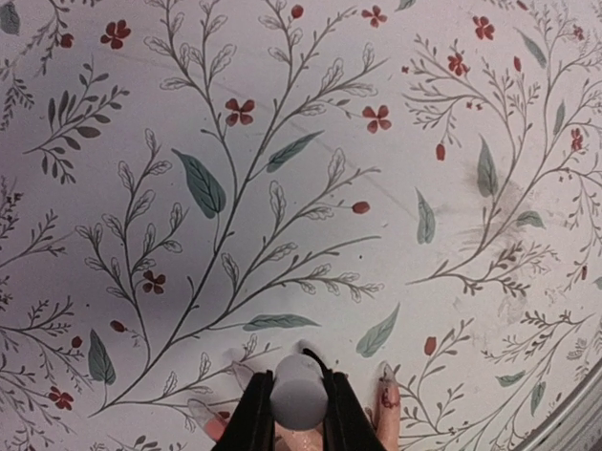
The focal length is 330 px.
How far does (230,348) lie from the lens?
146 mm

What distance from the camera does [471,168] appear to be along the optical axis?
0.149m

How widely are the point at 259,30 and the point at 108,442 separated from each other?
0.247 m

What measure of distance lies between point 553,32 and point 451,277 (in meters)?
0.181

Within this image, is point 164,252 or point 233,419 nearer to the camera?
point 233,419

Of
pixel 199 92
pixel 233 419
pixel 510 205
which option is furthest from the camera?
pixel 510 205

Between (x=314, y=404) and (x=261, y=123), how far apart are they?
0.366 feet

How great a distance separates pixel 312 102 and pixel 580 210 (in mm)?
186

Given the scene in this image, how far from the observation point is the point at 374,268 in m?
0.149

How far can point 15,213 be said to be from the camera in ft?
0.419

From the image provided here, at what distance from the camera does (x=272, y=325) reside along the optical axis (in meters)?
0.147

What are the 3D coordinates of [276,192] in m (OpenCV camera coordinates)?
(-0.011, -0.014, 0.141)

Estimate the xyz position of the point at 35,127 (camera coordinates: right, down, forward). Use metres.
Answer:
(-0.137, -0.050, 0.125)

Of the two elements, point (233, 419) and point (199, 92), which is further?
point (199, 92)

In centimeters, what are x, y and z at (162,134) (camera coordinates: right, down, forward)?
(-6.2, -4.1, 13.3)

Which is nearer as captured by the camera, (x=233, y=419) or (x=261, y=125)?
(x=233, y=419)

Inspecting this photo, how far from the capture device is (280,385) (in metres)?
0.078

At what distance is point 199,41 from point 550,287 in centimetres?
24.3

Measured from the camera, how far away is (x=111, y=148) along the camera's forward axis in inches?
5.16

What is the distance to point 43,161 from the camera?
0.127 metres

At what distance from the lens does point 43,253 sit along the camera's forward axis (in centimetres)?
13.2

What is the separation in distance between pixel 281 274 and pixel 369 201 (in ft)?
0.170

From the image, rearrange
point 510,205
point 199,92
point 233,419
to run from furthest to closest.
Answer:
point 510,205, point 199,92, point 233,419
